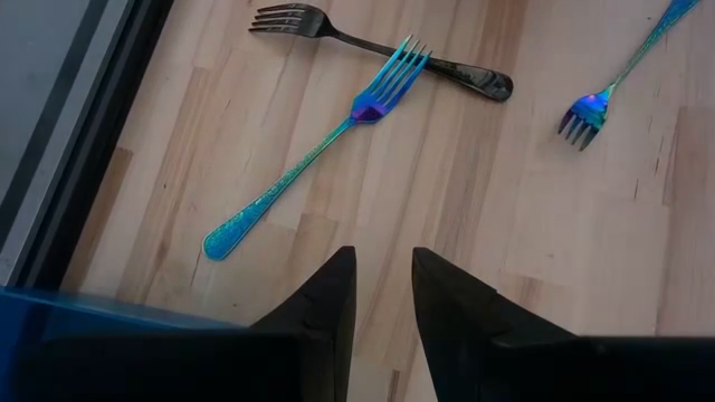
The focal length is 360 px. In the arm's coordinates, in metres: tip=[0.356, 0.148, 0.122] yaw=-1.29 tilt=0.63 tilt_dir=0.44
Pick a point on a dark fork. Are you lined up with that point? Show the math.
Dark fork: pixel (296, 18)
Spot straight below the gripper: (400, 288)
Gap right in the picture ~ -0.071 m
Gap up in the picture ~ 0.195 m
Picture right, in the arm's axes = (cos(yaw), sin(yaw)) = (cos(-1.29), sin(-1.29)) = (0.277, -0.961)
Picture up, in the arm's axes = (-sin(yaw), cos(yaw)) = (0.961, 0.277)
Move = gap right * picture right + gap up * picture up = -0.071 * (0.277, -0.961) + 0.195 * (0.961, 0.277) = (0.168, 0.122) m
New position = tip + move = (0.356, 0.148) + (0.168, 0.122) = (0.524, 0.270) m
Distance to move = sqrt(0.168**2 + 0.122**2) = 0.208 m
Lined up (within 0.02 m)? 0.208 >= 0.02, so no
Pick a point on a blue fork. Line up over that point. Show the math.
Blue fork: pixel (373, 104)
Spot straight below the gripper: (400, 288)
Gap right in the picture ~ -0.015 m
Gap up in the picture ~ 0.127 m
Picture right, in the arm's axes = (cos(yaw), sin(yaw)) = (cos(-1.29), sin(-1.29)) = (0.277, -0.961)
Picture up, in the arm's axes = (-sin(yaw), cos(yaw)) = (0.961, 0.277)
Move = gap right * picture right + gap up * picture up = -0.015 * (0.277, -0.961) + 0.127 * (0.961, 0.277) = (0.118, 0.050) m
New position = tip + move = (0.356, 0.148) + (0.118, 0.050) = (0.474, 0.198) m
Distance to move = sqrt(0.118**2 + 0.050**2) = 0.128 m
Lined up to begin with (within 0.02 m)? 0.128 >= 0.02, so no
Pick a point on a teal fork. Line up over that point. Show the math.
Teal fork: pixel (587, 112)
Spot straight below the gripper: (400, 288)
Gap right in the picture ~ 0.130 m
Gap up in the picture ~ 0.115 m
Picture right, in the arm's axes = (cos(yaw), sin(yaw)) = (cos(-1.29), sin(-1.29)) = (0.277, -0.961)
Picture up, in the arm's axes = (-sin(yaw), cos(yaw)) = (0.961, 0.277)
Move = gap right * picture right + gap up * picture up = 0.130 * (0.277, -0.961) + 0.115 * (0.961, 0.277) = (0.147, -0.093) m
New position = tip + move = (0.356, 0.148) + (0.147, -0.093) = (0.503, 0.055) m
Distance to move = sqrt(0.147**2 + (-0.093)**2) = 0.174 m
Lined up to begin with (within 0.02 m)? 0.174 >= 0.02, so no
